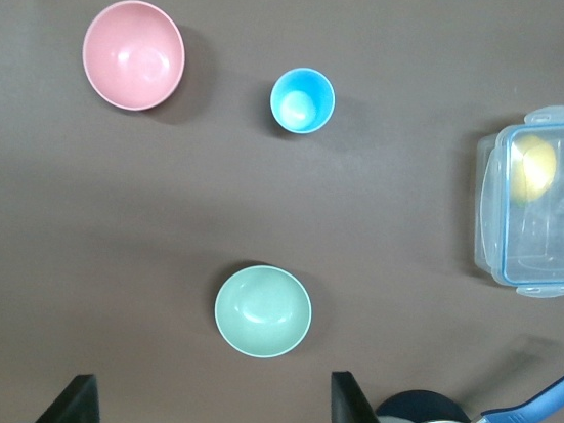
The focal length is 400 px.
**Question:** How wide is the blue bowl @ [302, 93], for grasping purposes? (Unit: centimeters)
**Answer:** Roughly 8.2 cm.

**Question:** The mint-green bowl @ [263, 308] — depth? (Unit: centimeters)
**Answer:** Roughly 59.6 cm.

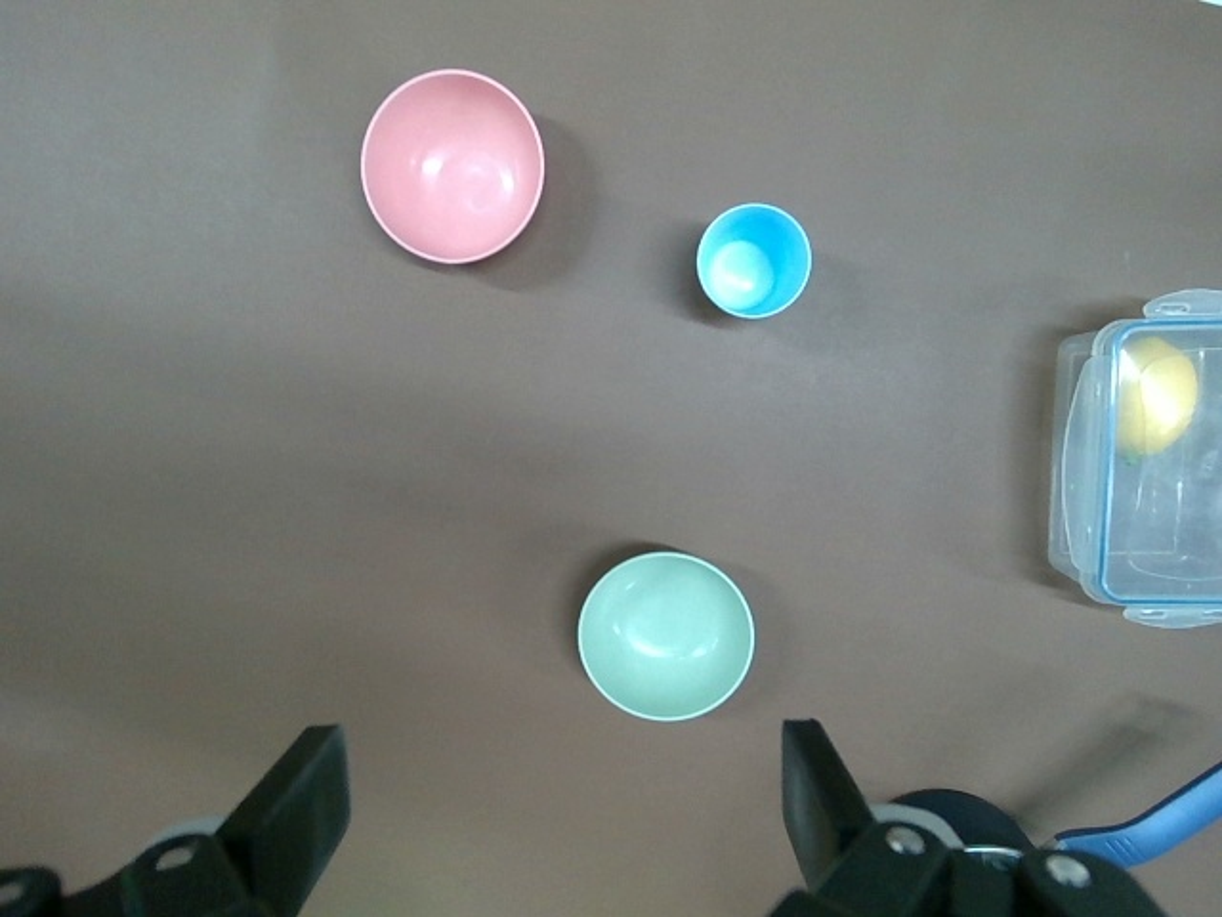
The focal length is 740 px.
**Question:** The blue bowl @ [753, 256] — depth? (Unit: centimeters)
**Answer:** Roughly 57.0 cm.

